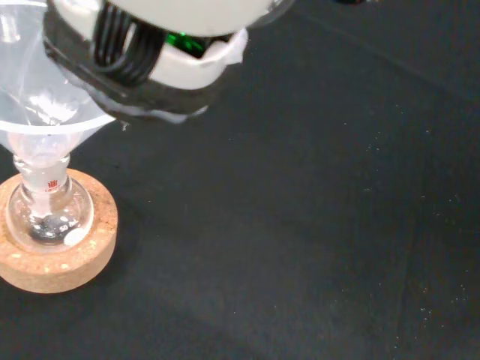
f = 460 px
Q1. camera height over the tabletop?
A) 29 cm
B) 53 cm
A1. A

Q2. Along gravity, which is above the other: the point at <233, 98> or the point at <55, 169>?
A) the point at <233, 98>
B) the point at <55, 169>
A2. B

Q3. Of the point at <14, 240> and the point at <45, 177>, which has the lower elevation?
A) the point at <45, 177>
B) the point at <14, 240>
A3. B

